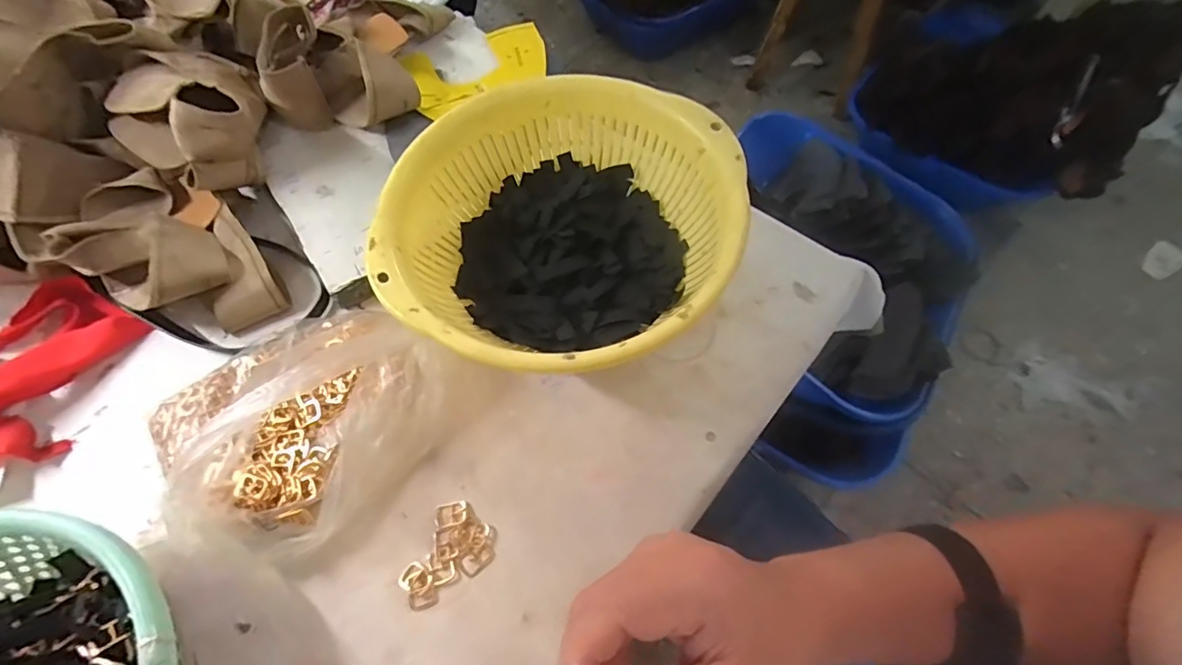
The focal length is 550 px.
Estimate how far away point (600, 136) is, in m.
0.411
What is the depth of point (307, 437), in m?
0.379
